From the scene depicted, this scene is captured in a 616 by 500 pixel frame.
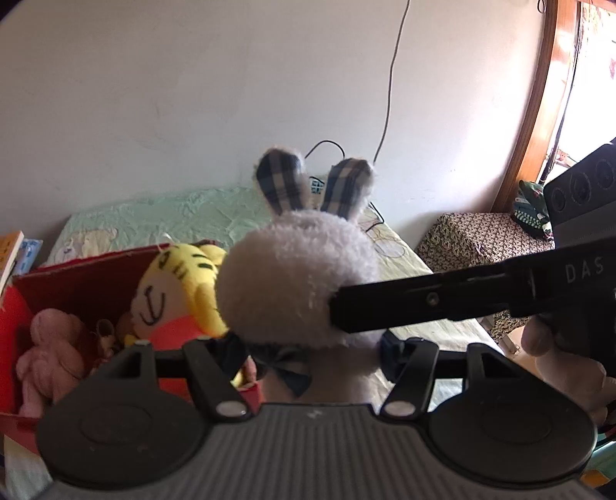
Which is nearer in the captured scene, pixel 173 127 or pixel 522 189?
pixel 173 127

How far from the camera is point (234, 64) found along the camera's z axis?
0.528 metres

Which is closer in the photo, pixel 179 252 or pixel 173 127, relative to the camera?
pixel 179 252

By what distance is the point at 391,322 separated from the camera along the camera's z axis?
0.094 meters

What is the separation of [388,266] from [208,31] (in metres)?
0.643

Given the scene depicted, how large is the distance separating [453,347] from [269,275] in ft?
1.285

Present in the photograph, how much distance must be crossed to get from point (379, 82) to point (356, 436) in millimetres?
838

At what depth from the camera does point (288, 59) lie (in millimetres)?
566

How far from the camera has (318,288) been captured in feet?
0.347

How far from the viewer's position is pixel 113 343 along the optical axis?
0.907 feet

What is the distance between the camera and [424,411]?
60mm

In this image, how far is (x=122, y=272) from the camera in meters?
0.290

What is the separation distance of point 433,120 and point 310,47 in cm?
48.2

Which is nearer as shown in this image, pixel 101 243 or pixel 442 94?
pixel 101 243

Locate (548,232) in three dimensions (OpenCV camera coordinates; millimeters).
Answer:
(1064, -117, 1009)

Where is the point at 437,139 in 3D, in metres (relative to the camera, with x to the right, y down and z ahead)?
(0.418, -0.414, 0.880)

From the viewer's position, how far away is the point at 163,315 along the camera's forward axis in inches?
8.96
